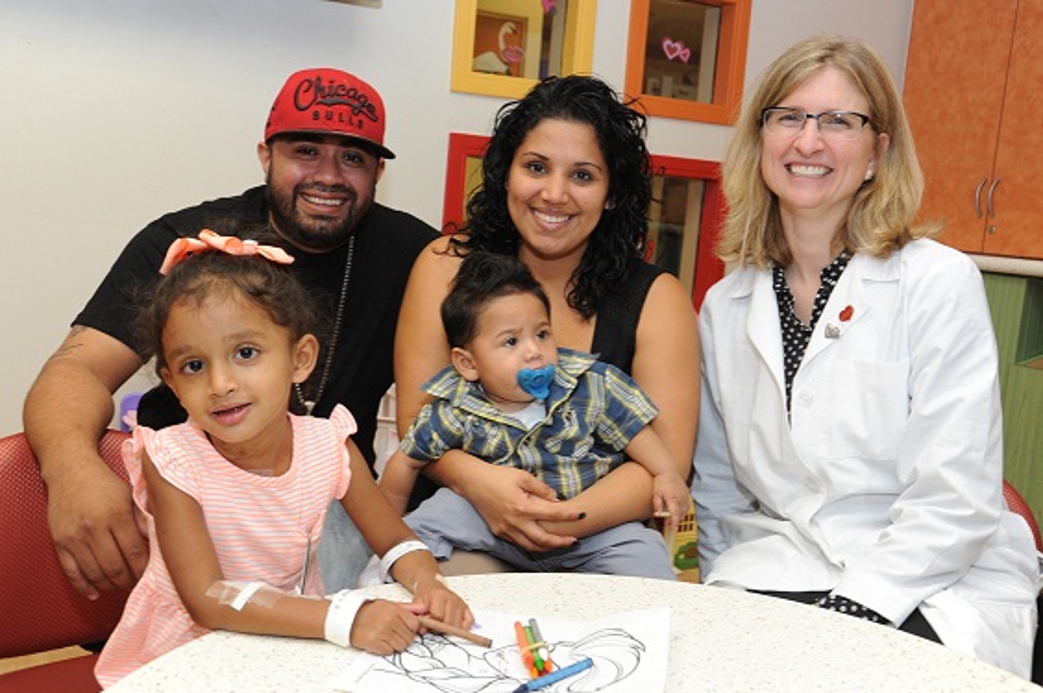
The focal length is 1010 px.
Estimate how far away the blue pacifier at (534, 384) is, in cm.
179.0
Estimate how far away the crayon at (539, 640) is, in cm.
104.9
